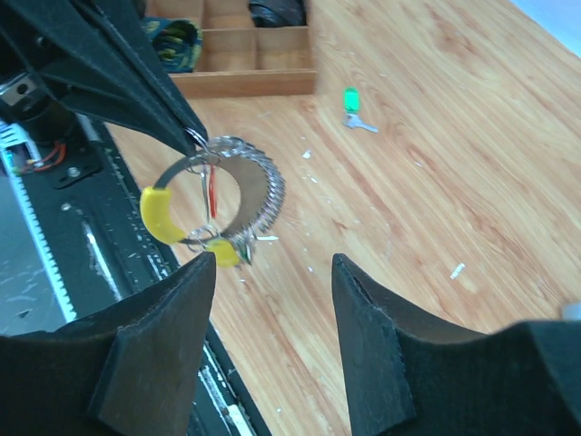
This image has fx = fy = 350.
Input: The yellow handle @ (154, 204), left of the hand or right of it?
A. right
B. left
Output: B. left
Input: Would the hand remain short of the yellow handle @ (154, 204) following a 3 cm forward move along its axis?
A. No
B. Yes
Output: B. Yes
